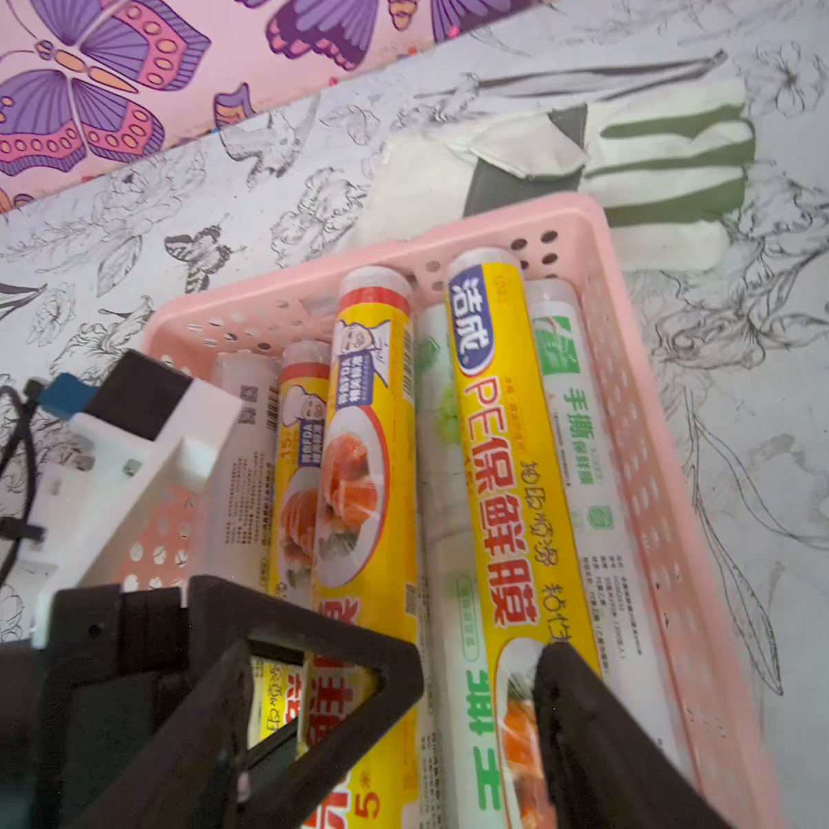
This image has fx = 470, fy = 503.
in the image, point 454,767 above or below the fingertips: Below.
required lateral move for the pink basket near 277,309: Left.
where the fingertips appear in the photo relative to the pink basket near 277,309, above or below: Below.
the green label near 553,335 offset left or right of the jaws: Right by 3.0 inches.
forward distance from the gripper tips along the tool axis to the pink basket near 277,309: 8.0 inches.
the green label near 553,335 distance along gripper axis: 6.3 inches.
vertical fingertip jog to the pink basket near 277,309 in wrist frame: Up by 0.5 inches.
